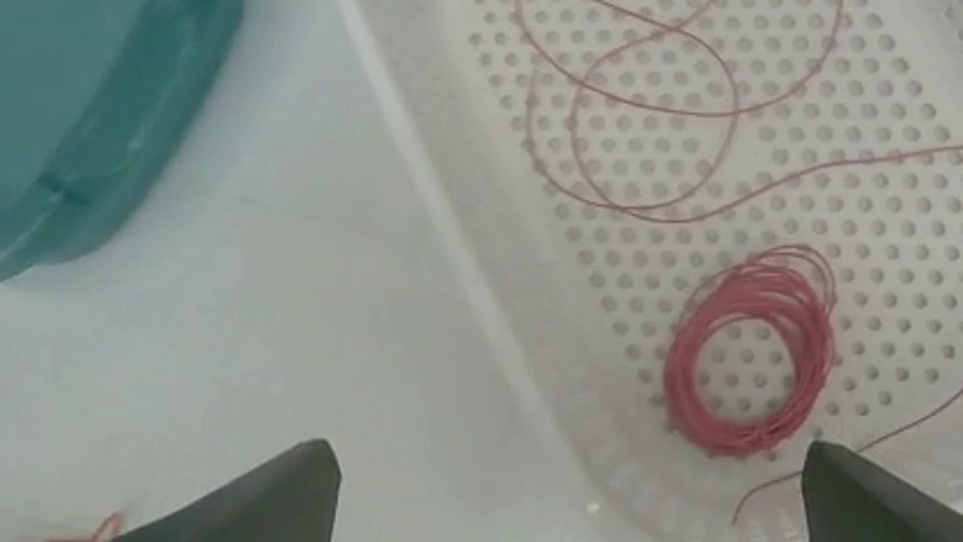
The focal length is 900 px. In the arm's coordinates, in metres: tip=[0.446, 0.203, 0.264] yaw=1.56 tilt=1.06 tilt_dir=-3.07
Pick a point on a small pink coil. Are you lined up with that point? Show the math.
Small pink coil: pixel (752, 361)
Spot straight below the gripper: (650, 494)
Gap right in the image ≈ 0.041 m
Gap up in the image ≈ 0.056 m
Image right, in the arm's axes = (cos(yaw), sin(yaw)) = (cos(1.56), sin(1.56)) = (0.011, 1.000)
Image up, in the arm's axes = (-sin(yaw), cos(yaw)) = (-1.000, 0.011)
Move = gap right * image right + gap up * image up = 0.041 * (0.011, 1.000) + 0.056 * (-1.000, 0.011) = (-0.056, 0.042) m
Target = tip + move = (0.446, 0.203) + (-0.056, 0.042) = (0.390, 0.245) m
Distance to move = sqrt((-0.056)^2 + 0.042^2) = 0.070 m
Lined up (within 0.02 m)? 0.070 >= 0.02, so no
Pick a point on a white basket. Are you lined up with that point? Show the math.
White basket: pixel (407, 86)
Spot straight below the gripper: (650, 494)
Gap right in the image ≈ -0.090 m
Gap up in the image ≈ 0.159 m
Image right, in the arm's axes = (cos(yaw), sin(yaw)) = (cos(1.56), sin(1.56)) = (0.011, 1.000)
Image up, in the arm's axes = (-sin(yaw), cos(yaw)) = (-1.000, 0.011)
Move = gap right * image right + gap up * image up = -0.090 * (0.011, 1.000) + 0.159 * (-1.000, 0.011) = (-0.160, -0.088) m
Target = tip + move = (0.446, 0.203) + (-0.160, -0.088) = (0.286, 0.115) m
Distance to move = sqrt((-0.160)^2 + (-0.088)^2) = 0.183 m
Lined up (within 0.02 m)? 0.183 >= 0.02, so no
